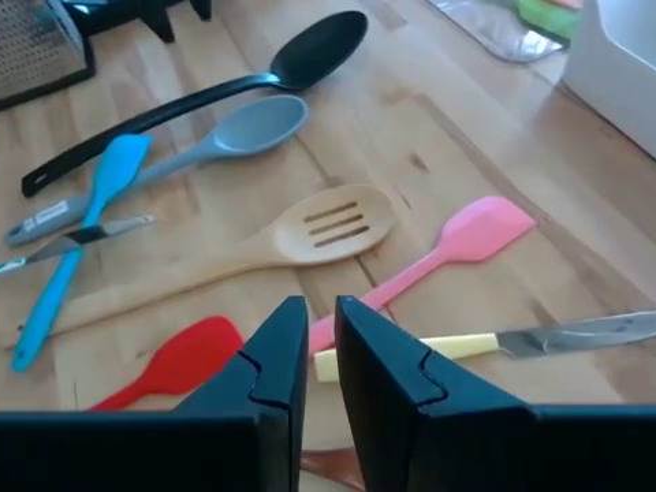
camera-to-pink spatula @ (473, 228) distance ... 320 mm.
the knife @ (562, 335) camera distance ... 279 mm.
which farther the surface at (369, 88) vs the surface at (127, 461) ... The surface at (369, 88).
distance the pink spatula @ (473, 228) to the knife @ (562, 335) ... 86 mm.
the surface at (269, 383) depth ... 64 mm.
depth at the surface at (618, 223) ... 318 mm.
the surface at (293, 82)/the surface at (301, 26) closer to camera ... The surface at (293, 82).
